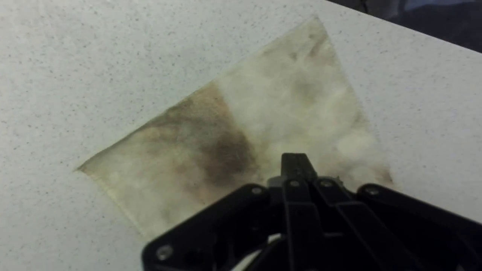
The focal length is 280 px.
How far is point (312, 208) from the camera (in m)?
0.101
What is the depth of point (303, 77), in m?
0.299
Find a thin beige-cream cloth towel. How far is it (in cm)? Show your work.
Location: (276, 107)
Opposite edges: (136, 225), (356, 98)
Size in pixels = sqrt((356 - 136)**2 + (225 - 98)**2) = 254 px
Actual size ~ 29.3 cm
Distance from the camera = focal length * actual size / size in pixels = 280 * 29.3 / 254 = 32.3 cm
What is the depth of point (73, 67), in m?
0.267
